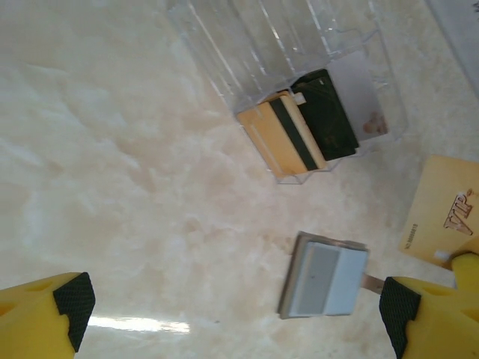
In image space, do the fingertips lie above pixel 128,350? yes
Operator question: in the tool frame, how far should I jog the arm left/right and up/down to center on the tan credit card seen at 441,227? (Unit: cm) 14.2 cm to the right, 4.5 cm down
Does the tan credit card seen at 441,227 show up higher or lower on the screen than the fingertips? higher
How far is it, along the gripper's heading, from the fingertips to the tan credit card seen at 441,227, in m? 0.099 m
